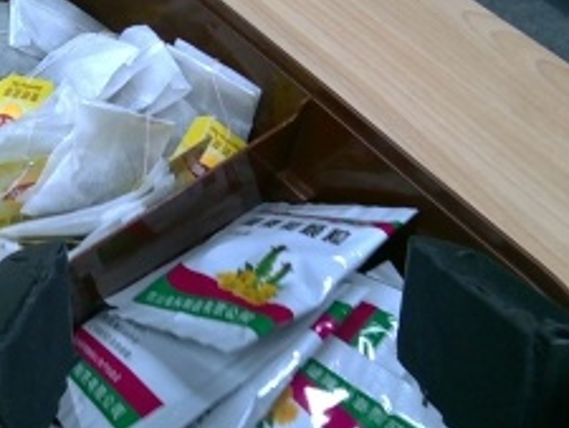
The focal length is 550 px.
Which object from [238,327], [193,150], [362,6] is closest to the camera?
[238,327]

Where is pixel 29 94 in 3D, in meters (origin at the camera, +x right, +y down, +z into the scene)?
(-0.086, -0.040, 0.175)

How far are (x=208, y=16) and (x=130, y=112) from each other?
53 mm

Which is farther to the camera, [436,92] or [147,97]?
[436,92]

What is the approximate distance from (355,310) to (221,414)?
0.054 m

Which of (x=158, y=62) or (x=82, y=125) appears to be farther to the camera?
(x=158, y=62)

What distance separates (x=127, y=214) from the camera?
157 mm

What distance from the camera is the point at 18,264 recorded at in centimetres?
8.3

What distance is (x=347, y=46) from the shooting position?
298mm

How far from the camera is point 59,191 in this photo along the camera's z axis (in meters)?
0.163

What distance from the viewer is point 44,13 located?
0.675 feet

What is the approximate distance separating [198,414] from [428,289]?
69mm

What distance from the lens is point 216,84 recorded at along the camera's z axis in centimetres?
20.0

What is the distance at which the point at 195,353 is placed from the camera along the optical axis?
147 millimetres

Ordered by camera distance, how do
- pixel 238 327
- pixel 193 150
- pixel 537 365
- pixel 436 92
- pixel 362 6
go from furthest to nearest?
pixel 362 6 > pixel 436 92 > pixel 193 150 > pixel 238 327 > pixel 537 365

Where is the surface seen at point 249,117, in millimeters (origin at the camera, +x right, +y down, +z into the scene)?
(-14, -36, 207)

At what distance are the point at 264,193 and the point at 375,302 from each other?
6.5cm

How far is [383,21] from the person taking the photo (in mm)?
316

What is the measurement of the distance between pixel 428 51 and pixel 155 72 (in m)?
0.172

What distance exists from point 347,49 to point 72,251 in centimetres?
20.0

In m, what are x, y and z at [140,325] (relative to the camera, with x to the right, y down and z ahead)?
(-0.043, 0.034, 0.160)

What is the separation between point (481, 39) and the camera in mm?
324

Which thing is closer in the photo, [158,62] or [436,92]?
[158,62]
